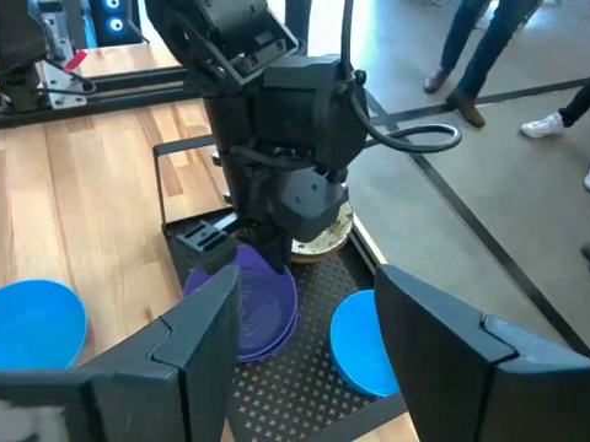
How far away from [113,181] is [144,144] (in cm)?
8.6

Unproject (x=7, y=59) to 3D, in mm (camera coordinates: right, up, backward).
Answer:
(-367, 206, -491)

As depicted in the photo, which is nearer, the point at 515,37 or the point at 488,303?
the point at 488,303

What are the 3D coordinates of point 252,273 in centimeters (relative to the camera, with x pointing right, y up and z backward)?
(-5.1, -6.2, -47.5)

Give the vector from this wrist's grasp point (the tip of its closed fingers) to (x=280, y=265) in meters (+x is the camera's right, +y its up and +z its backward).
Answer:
(-0.022, -0.030, -0.317)

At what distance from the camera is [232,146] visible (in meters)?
0.318

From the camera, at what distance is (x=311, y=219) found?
321mm

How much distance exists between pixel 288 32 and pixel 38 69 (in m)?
0.502

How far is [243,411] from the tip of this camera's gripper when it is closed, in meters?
0.361

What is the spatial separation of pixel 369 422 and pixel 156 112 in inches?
22.12

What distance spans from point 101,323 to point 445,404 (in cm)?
45.1

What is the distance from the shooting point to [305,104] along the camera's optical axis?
26.7cm

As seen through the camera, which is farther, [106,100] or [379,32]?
[379,32]

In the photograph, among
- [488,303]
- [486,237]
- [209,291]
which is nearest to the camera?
[209,291]

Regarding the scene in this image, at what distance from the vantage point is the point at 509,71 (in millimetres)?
2774

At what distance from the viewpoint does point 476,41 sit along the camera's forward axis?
9.551ft

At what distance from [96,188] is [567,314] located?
1782mm

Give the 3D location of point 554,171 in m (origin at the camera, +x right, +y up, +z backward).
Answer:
(1.396, 0.268, -2.189)

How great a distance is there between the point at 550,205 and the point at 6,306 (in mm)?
2248

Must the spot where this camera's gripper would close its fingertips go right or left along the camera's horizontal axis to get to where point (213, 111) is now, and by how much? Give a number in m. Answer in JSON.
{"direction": "left", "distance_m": 0.070}

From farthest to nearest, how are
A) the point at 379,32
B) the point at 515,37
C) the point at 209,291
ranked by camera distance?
the point at 515,37
the point at 379,32
the point at 209,291

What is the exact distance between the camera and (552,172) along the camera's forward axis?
2177 millimetres

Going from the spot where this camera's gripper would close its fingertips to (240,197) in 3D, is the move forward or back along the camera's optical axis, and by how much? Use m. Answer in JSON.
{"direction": "forward", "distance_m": 0.243}

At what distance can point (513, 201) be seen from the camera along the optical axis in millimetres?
1977

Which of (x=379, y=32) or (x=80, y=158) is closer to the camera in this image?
(x=80, y=158)

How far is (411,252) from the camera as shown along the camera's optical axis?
1667 millimetres

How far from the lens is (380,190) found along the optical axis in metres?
1.857
